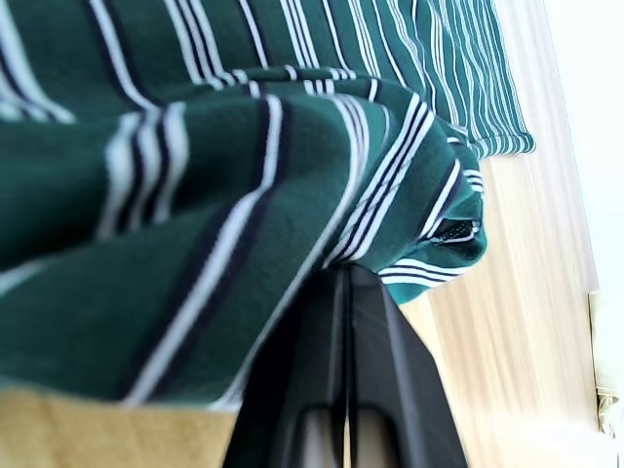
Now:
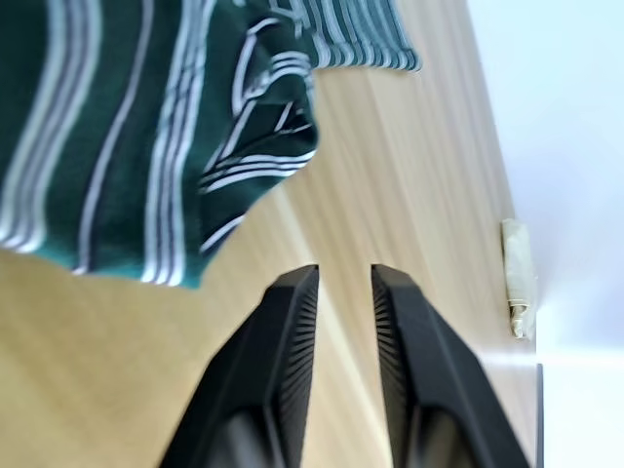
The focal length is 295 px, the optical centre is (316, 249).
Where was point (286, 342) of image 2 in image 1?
on the gripper
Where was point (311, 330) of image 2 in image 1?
on the gripper
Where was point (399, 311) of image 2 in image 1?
on the gripper
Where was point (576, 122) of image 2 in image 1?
out of view
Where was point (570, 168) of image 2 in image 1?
out of view
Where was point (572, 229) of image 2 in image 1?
out of view
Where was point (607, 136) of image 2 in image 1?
out of view
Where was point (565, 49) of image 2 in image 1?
out of view
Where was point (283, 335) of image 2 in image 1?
on the gripper
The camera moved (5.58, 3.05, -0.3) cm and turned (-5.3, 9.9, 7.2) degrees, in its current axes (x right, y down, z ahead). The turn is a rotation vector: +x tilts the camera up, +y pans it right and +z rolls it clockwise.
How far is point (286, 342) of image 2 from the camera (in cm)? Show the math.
Same point in image 1: it moves with the camera, so can't triangulate
Depth ~ 6.3 cm
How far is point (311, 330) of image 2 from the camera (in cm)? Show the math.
Same point in image 1: it moves with the camera, so can't triangulate
Depth ~ 8.0 cm
